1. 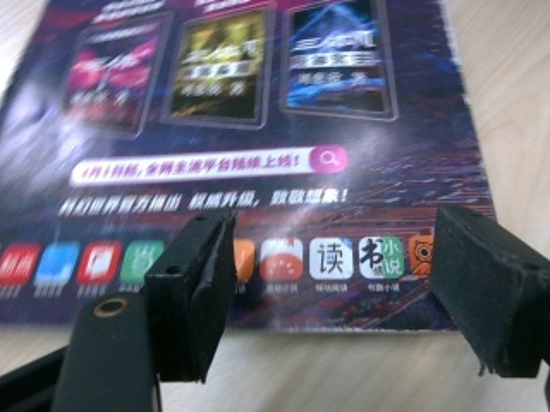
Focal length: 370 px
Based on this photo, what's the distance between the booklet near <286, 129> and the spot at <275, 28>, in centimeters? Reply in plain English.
Close to 5.3 cm.
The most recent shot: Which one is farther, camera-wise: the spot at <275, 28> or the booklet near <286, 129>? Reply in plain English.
My answer is the spot at <275, 28>.
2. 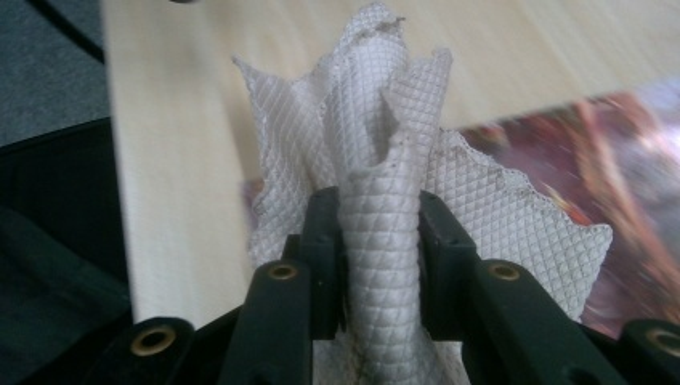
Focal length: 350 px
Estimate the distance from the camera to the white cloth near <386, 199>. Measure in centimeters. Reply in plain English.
Roughly 7.4 cm.
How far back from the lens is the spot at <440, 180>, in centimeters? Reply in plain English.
About 10.1 cm from the camera.
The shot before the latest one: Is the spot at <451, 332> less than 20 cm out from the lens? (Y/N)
Y.
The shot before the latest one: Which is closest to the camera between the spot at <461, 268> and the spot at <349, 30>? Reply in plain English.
the spot at <461, 268>
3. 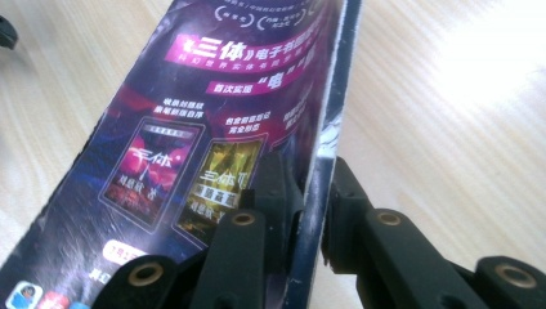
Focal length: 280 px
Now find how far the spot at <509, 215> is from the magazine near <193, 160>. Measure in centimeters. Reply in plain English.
Around 19.8 cm, point to point.
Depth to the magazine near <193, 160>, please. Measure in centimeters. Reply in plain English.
About 16.3 cm from the camera.
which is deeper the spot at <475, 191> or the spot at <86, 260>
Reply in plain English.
The spot at <475, 191> is more distant.
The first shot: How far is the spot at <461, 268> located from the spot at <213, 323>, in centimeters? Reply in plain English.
5.3 cm
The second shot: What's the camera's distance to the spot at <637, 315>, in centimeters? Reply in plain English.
I'd estimate 10.9 cm.
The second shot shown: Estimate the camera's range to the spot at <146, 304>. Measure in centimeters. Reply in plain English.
Approximately 11.0 cm.
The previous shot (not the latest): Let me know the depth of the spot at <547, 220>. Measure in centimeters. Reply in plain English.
It's about 9.8 cm away.
